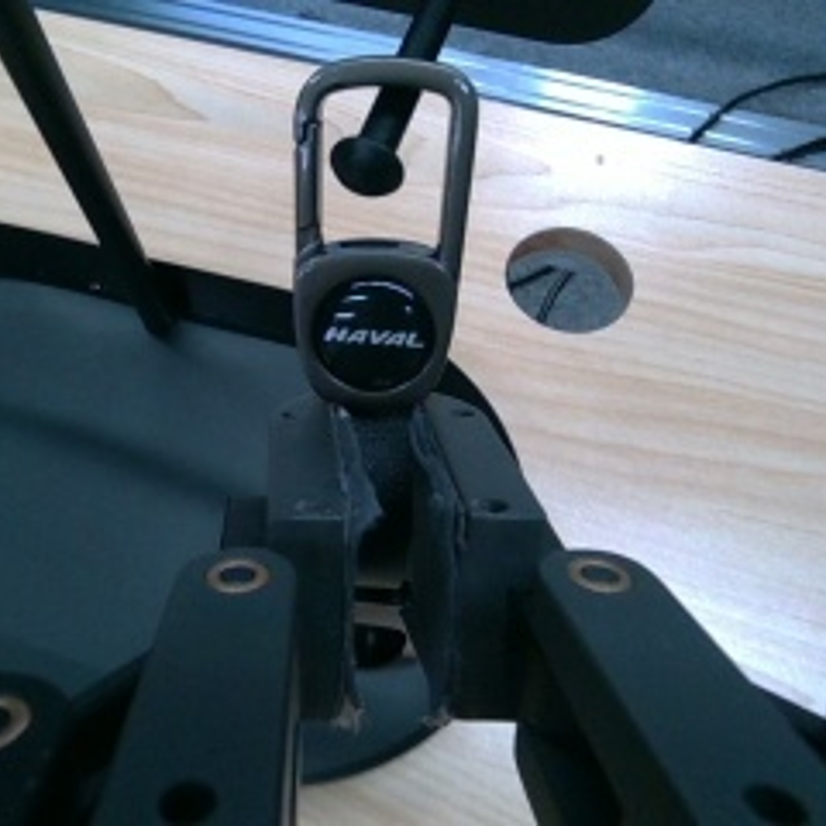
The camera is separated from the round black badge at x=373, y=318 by 9.9 cm.
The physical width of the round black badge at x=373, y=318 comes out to 1.6 cm.
